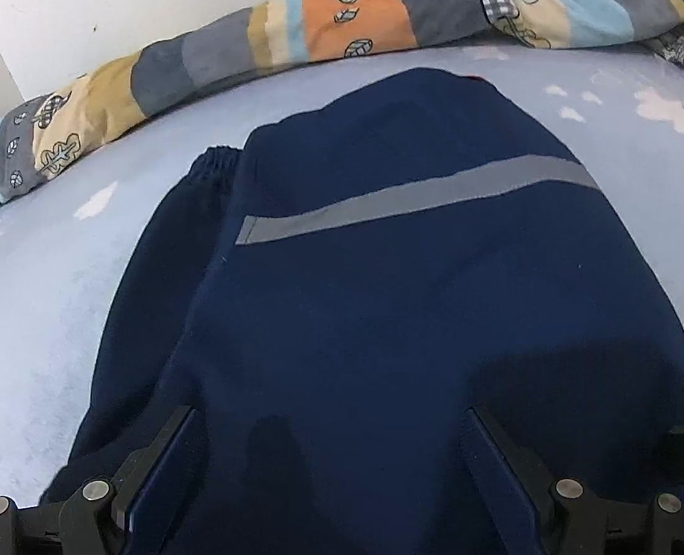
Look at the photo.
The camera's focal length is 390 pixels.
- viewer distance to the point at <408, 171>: 20 cm
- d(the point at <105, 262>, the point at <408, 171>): 28 cm
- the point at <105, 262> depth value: 31 cm
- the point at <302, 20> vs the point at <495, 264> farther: the point at <302, 20>
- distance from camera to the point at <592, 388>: 11 cm
